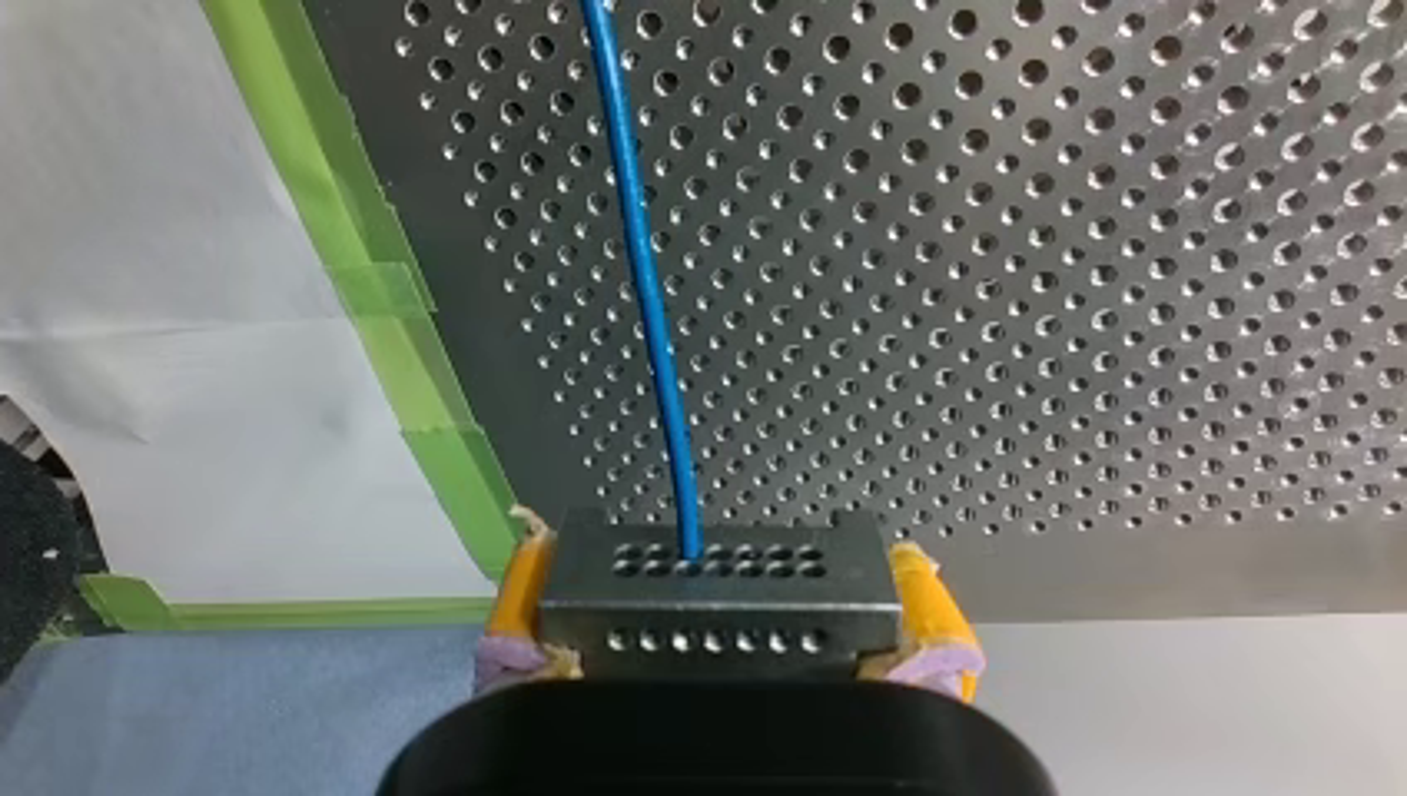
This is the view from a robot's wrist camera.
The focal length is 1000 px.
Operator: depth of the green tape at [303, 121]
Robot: 384 millimeters
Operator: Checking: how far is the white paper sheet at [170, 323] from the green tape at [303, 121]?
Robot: 157 millimeters
